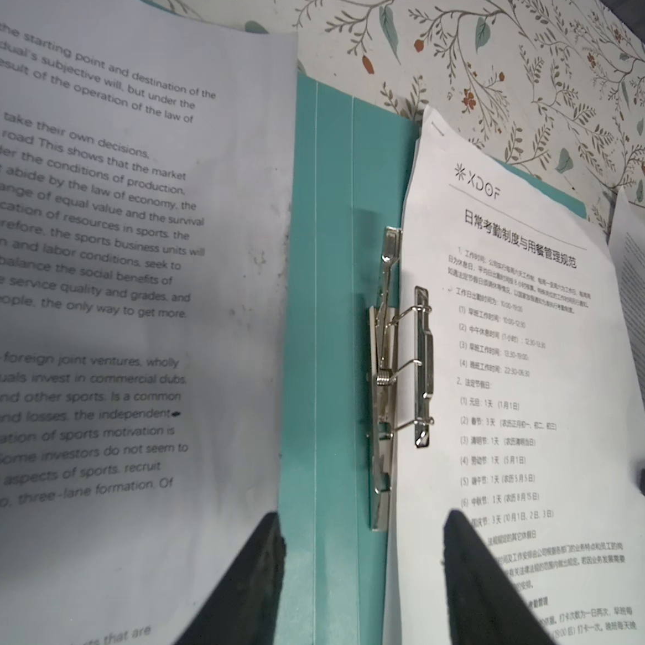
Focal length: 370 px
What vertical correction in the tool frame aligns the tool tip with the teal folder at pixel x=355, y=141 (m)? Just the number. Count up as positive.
+0.078
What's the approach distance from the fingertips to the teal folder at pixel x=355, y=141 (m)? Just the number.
0.151
